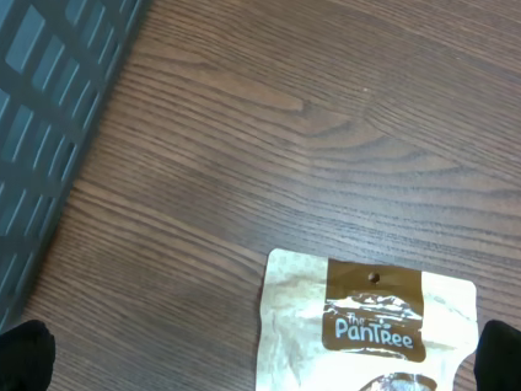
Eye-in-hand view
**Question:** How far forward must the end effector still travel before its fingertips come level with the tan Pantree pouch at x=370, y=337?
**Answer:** 13.6 cm.

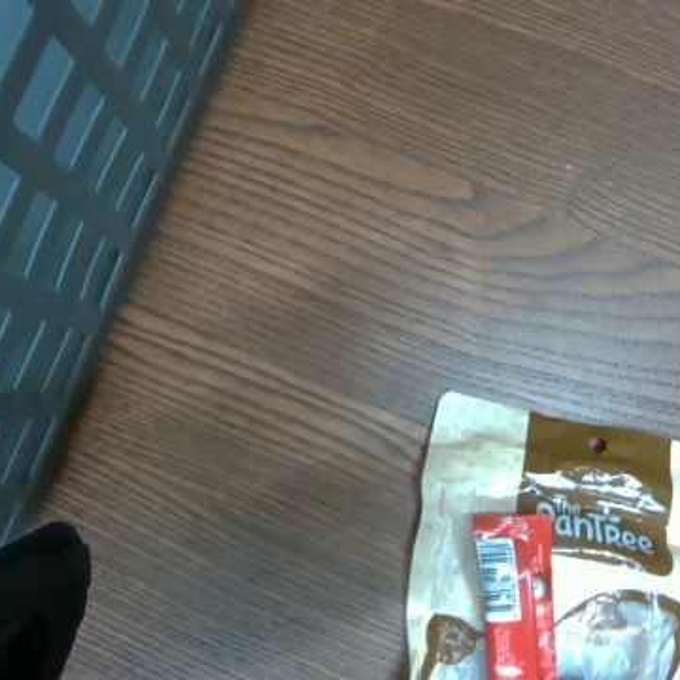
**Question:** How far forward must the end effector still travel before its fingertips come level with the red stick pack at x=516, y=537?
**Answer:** 12.7 cm.

